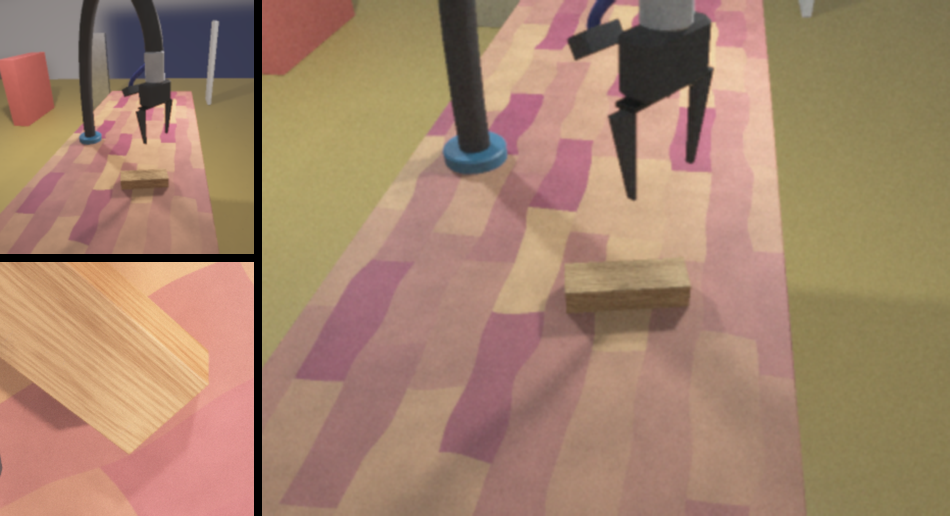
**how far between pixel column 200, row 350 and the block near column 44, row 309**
6.8 centimetres.

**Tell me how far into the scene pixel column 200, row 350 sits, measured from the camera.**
24.9 centimetres.

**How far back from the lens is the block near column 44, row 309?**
22.2 centimetres.

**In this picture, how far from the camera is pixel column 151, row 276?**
24.3 centimetres.

